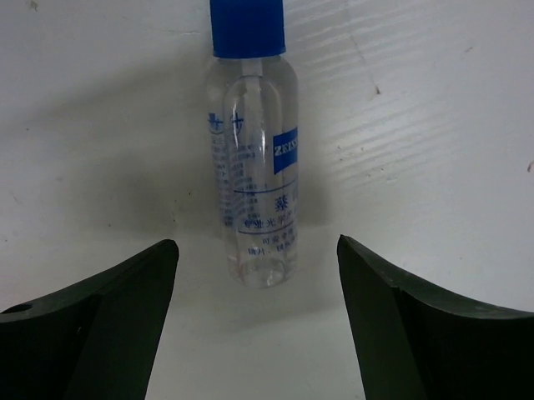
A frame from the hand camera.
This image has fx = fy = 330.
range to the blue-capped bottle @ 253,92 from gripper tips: 69 millimeters
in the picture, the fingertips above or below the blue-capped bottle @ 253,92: below
